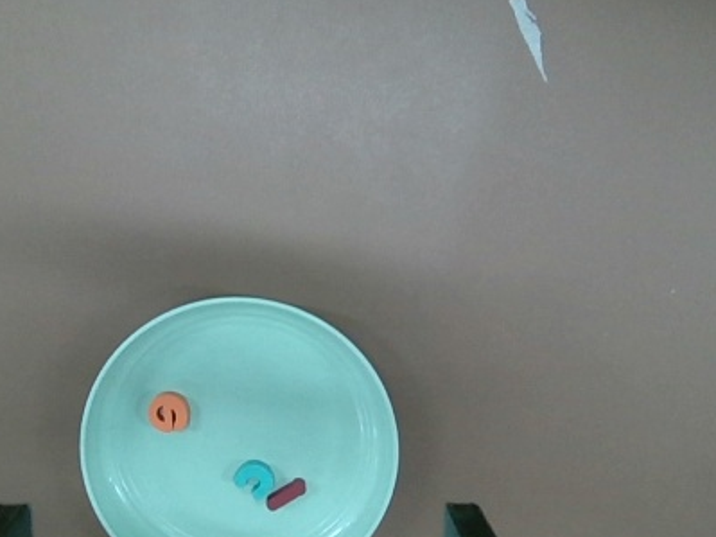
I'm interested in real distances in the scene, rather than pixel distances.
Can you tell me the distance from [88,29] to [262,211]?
0.153 meters

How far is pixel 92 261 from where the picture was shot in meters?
0.426

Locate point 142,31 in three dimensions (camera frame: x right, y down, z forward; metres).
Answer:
(-0.131, -0.144, 0.409)

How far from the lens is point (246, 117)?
42.3 cm

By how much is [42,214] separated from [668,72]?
399 millimetres

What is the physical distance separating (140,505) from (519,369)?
0.261 m

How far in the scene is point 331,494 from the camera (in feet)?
1.496

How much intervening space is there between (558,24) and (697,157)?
12.1 cm

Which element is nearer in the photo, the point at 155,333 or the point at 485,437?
the point at 155,333

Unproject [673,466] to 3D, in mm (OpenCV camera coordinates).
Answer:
(208, 131, 485)

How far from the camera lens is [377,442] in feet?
1.458

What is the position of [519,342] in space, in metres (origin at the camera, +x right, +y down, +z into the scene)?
(0.103, 0.047, 0.462)

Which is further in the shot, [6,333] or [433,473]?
[433,473]

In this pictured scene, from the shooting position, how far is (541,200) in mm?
450

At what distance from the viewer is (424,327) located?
17.90 inches

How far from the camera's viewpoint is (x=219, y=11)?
0.412 meters

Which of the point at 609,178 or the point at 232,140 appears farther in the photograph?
the point at 609,178

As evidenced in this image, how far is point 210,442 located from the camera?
1.457ft

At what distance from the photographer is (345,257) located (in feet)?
1.452

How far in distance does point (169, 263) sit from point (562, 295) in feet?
0.825
